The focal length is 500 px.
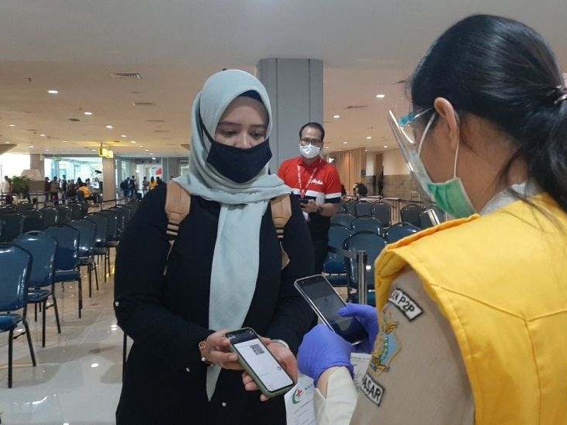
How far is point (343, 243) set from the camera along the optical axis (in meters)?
5.22

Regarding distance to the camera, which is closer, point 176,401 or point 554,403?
point 554,403

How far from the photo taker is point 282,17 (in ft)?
16.4

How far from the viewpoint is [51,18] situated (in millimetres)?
4916

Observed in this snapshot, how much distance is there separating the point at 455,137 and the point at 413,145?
0.23 m

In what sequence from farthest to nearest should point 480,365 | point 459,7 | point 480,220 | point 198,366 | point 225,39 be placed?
point 225,39 > point 459,7 > point 198,366 > point 480,220 > point 480,365

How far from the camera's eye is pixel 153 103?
38.5 feet

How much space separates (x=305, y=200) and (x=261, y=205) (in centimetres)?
304

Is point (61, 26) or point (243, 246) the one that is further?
point (61, 26)

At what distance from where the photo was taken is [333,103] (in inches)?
470

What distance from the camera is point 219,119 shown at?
1380mm

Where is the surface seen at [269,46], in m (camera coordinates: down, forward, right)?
(-2.03, 6.08, -0.17)

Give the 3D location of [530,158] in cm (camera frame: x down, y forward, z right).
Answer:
(-7, 65, 33)

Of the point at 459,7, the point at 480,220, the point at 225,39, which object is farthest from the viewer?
the point at 225,39

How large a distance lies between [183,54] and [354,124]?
35.5 feet

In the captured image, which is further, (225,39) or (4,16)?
(225,39)

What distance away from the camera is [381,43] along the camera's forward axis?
5942 mm

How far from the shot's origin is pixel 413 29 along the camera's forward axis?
5.37 meters

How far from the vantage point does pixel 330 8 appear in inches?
185

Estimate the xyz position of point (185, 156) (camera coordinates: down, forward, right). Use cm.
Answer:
(-449, 3970, -777)

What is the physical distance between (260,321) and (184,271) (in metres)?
0.26

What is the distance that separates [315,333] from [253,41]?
17.3ft

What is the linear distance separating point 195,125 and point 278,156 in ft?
18.1
